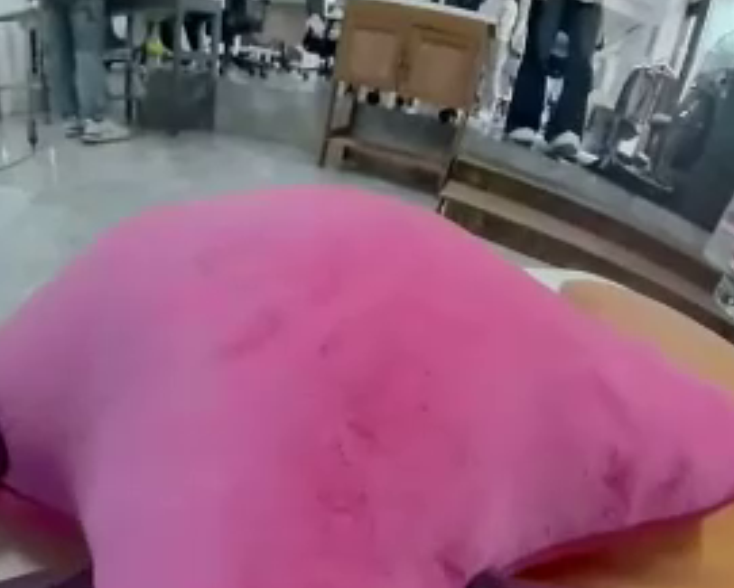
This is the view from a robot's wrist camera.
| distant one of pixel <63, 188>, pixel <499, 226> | pixel <499, 226> |
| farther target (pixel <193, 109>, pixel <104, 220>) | pixel <193, 109> |
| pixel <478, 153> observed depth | 6.6 feet |
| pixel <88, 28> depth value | 5.6 feet |
